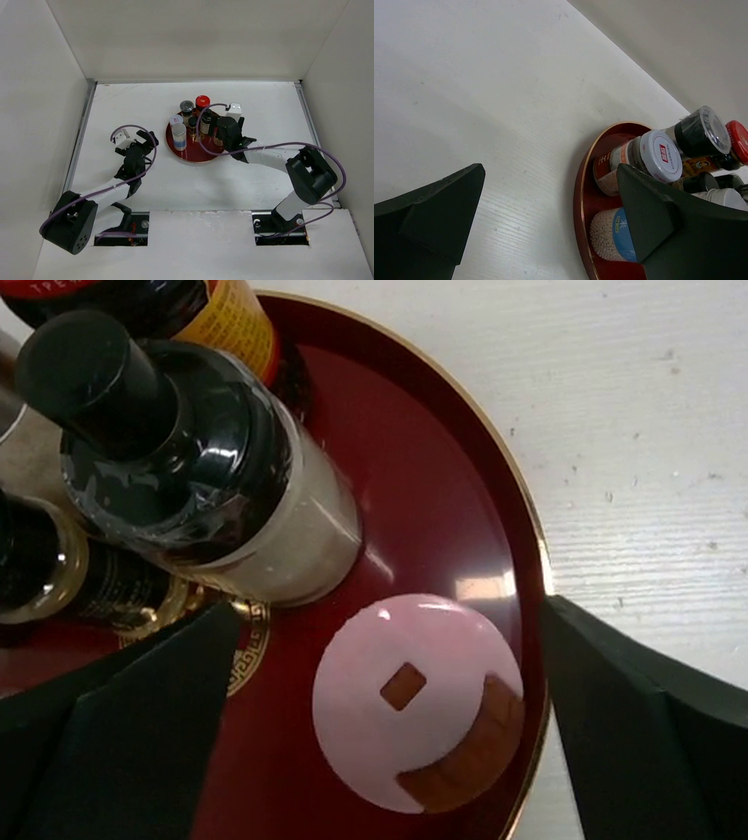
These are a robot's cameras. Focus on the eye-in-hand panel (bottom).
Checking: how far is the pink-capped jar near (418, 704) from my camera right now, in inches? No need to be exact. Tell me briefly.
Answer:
From where the picture was taken, the pink-capped jar near (418, 704) is about 9 inches away.
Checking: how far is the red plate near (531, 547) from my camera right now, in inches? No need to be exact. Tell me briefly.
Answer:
From where the picture was taken, the red plate near (531, 547) is about 8 inches away.
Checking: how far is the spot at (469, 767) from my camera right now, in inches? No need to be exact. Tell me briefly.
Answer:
From where the picture was taken, the spot at (469, 767) is about 8 inches away.
